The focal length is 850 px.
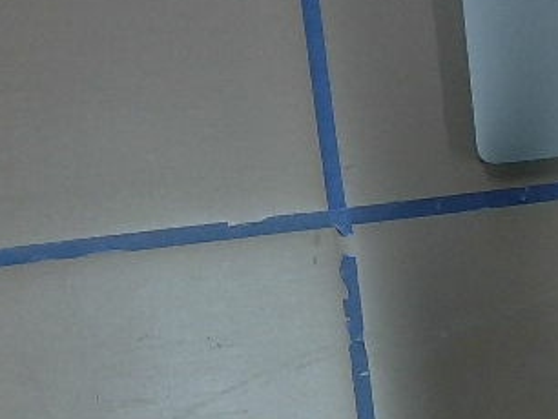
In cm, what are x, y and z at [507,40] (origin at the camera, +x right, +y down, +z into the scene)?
(12.3, -9.1, 45.1)

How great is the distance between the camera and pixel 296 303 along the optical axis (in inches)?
18.96

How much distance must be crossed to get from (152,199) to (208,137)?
47 mm

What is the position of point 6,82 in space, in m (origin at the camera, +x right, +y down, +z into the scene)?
(-0.147, -0.068, 0.494)

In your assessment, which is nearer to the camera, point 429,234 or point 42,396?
point 429,234

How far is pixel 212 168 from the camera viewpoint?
1.585 ft

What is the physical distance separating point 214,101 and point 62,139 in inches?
3.39

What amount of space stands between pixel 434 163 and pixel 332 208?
0.063m

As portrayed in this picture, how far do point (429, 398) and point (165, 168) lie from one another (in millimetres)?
198

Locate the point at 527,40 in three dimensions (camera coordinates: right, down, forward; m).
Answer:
(0.134, -0.091, 0.450)

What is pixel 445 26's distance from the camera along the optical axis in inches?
18.25

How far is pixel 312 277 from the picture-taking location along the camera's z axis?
48.0 centimetres

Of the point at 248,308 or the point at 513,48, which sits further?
the point at 248,308

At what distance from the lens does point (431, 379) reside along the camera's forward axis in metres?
0.475

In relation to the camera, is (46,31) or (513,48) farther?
(46,31)

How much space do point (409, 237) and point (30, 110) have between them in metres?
0.220

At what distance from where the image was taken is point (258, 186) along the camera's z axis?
0.481 meters

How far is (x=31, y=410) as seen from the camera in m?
0.503

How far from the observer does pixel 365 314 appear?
477 mm

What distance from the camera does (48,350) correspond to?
499 mm

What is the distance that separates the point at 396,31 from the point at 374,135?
0.189ft
